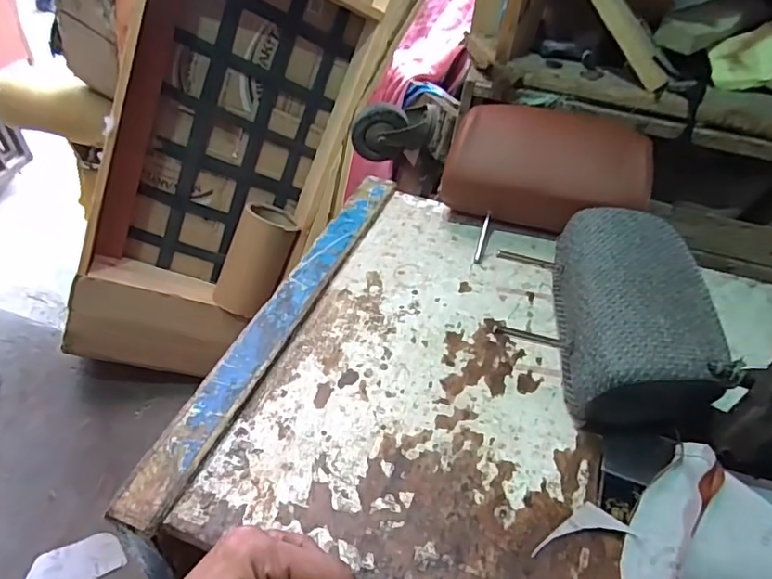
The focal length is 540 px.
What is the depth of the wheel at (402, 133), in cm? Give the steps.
Opposite edges: (351, 129), (452, 129)
Actual span ≈ 19.0 cm
Span in pixels = 452 − 351 = 101 px
Depth = focal length × actual span / span in pixels = 540 × 19.0 / 101 = 101.6 cm
